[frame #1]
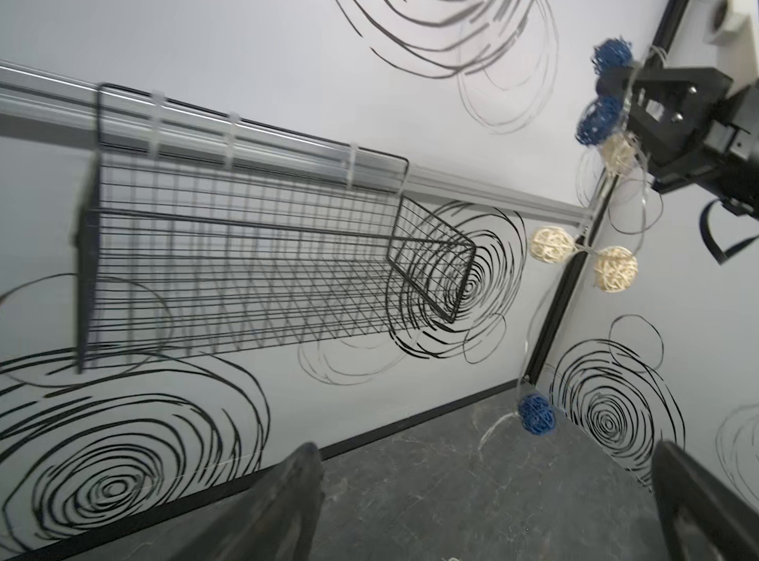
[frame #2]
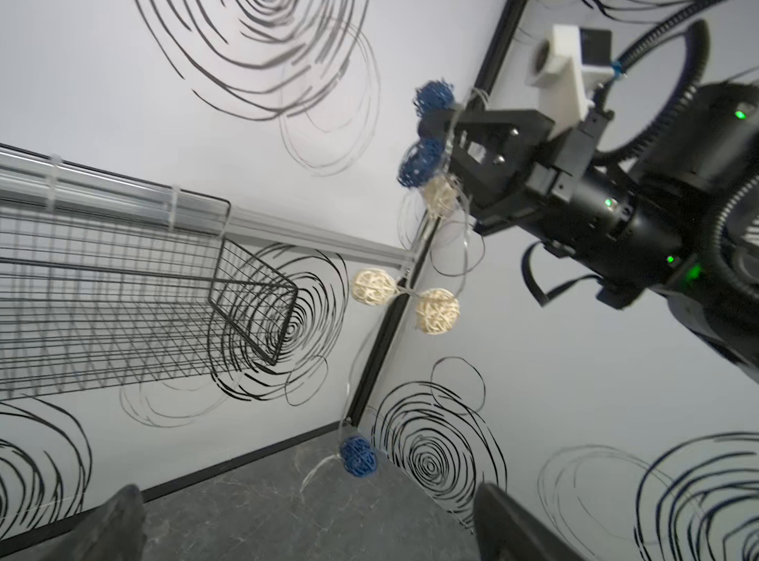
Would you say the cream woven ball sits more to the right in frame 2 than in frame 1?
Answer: no
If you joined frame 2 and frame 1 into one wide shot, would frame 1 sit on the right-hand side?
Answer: no
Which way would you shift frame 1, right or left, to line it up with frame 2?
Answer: left
